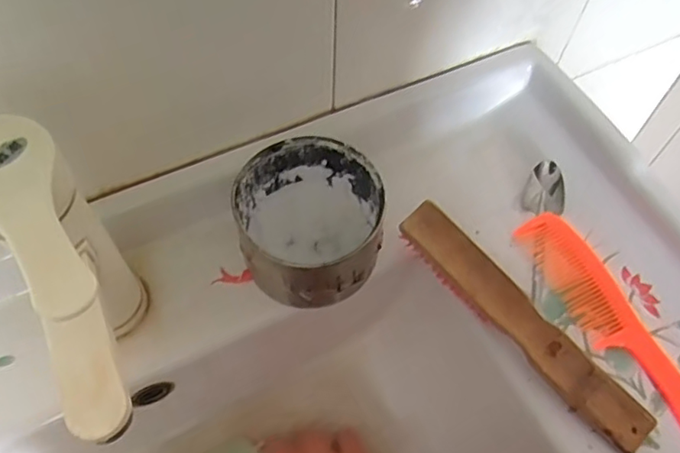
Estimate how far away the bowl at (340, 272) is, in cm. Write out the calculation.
Edges: (308, 136), (308, 308)
Real size ≈ 12.4 cm
Apparent size = 308 - 136 = 172 px
Focal length ≈ 590 px
Distance from the camera = focal length · real size / apparent size = 590 · 12.4 / 172 = 42.5 cm
